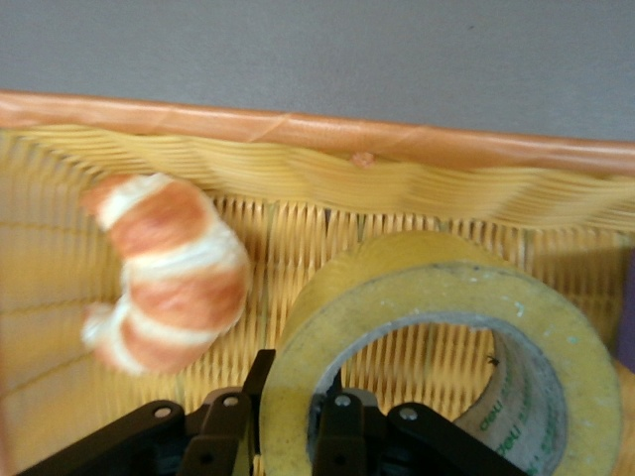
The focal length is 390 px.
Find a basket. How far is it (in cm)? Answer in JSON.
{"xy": [305, 185], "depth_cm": 17.9}
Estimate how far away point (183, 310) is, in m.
0.16
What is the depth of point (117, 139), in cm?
15.3
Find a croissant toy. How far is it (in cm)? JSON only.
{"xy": [186, 270], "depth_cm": 16.2}
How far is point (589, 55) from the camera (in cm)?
18.1
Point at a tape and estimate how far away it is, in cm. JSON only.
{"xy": [548, 412], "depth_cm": 12.1}
